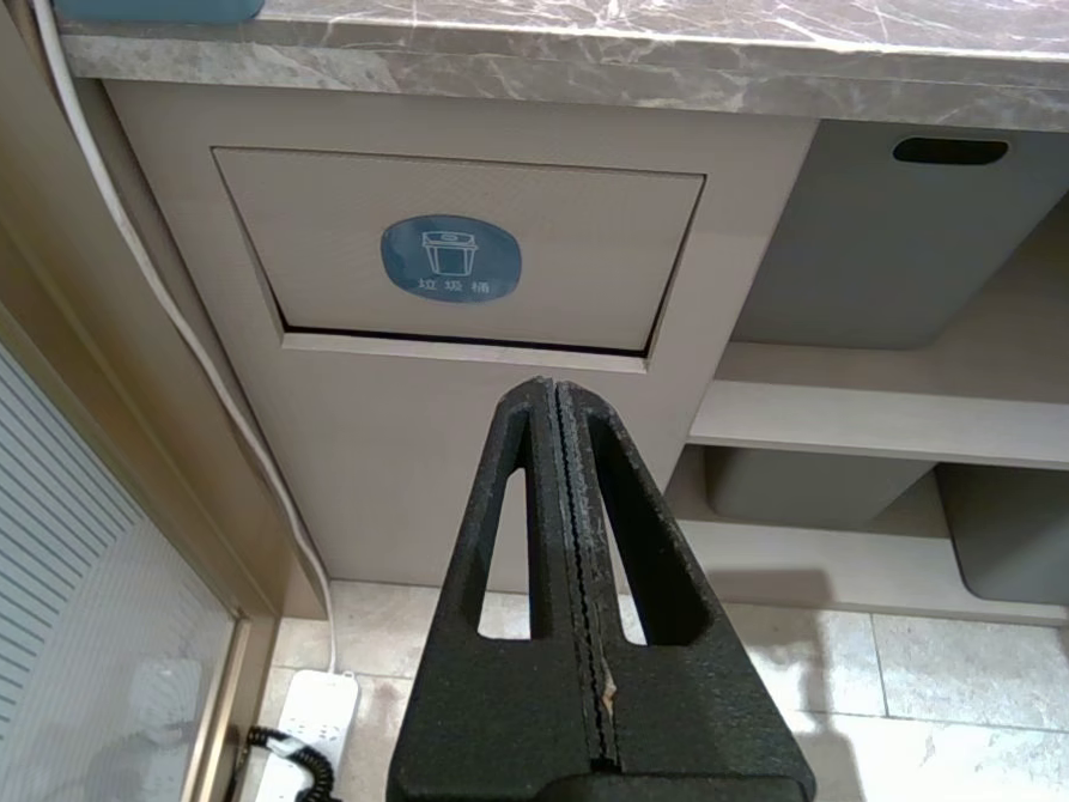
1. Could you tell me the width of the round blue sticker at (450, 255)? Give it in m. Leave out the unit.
0.10
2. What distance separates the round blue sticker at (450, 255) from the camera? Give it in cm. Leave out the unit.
56
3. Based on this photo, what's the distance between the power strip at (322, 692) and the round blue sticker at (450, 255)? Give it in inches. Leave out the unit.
28
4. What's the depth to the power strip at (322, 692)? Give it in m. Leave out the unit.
1.04
